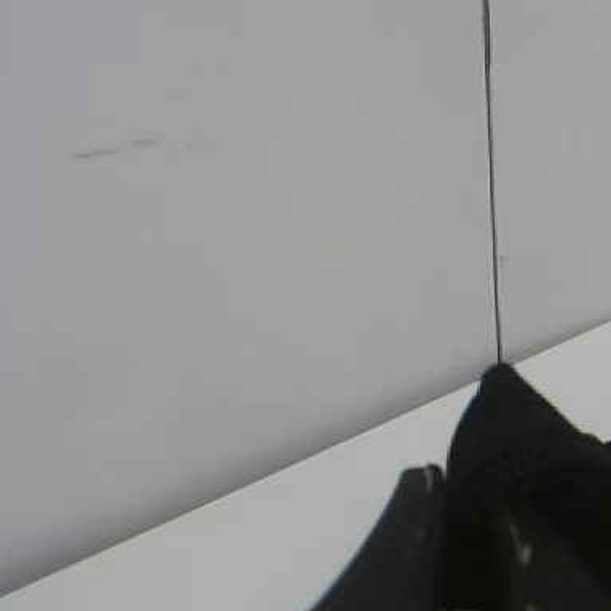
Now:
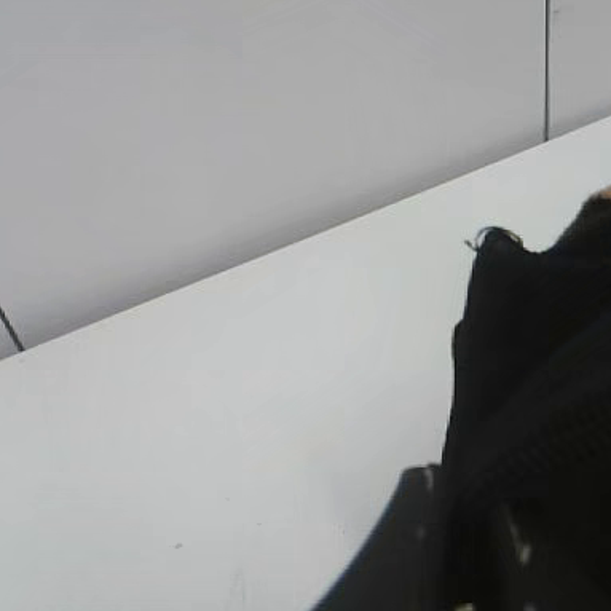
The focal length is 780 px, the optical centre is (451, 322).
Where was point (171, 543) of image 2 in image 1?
out of view
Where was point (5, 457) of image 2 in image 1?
out of view
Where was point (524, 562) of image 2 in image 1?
on the gripper
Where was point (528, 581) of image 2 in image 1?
on the gripper
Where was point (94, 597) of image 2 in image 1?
out of view
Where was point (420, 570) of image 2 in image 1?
on the gripper
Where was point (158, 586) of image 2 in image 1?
out of view
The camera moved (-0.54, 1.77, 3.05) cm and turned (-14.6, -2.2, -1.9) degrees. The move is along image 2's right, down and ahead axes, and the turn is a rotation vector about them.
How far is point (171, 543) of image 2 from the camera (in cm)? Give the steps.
In image 1: out of view, so can't triangulate
Depth by eye ~ 40.4 cm
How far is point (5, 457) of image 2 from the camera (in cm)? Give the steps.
In image 1: out of view, so can't triangulate
Depth by eye ~ 45.5 cm
